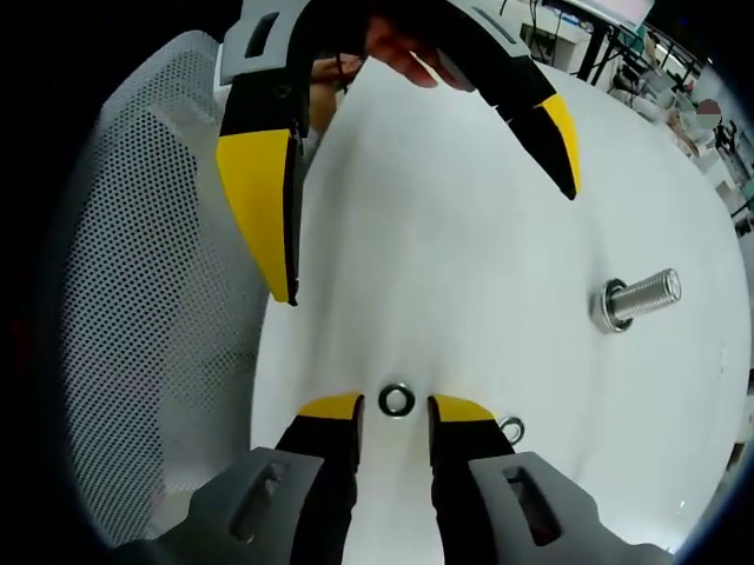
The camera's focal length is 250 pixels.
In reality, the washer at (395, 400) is two centimetres wide.
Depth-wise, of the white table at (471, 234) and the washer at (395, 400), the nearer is the washer.
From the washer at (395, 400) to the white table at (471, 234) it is eleven centimetres.
